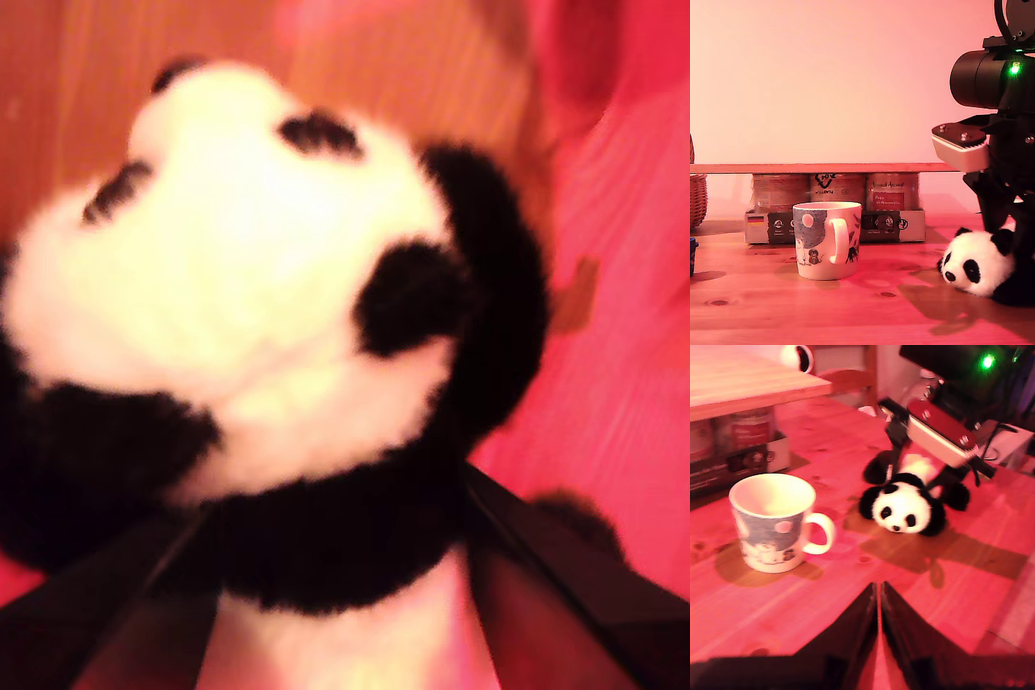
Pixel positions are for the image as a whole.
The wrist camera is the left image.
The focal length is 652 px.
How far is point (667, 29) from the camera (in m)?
0.157
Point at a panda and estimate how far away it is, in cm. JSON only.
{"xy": [256, 287], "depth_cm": 9.3}
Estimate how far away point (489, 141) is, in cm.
15.3
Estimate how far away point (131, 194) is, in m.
0.097
